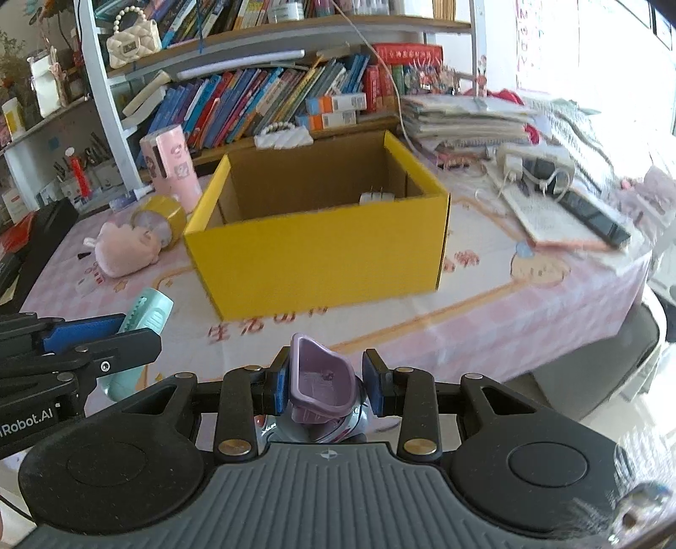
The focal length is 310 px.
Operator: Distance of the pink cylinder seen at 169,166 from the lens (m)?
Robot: Around 0.479 metres.
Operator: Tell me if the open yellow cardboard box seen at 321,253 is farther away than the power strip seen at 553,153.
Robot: no
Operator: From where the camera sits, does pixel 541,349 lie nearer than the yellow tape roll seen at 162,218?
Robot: yes
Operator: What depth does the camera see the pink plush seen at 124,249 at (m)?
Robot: About 0.395 metres from the camera.
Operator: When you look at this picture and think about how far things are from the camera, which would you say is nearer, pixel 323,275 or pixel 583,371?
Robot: Pixel 323,275 is nearer.
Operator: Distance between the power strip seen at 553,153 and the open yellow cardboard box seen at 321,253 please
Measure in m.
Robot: Approximately 0.565 metres.
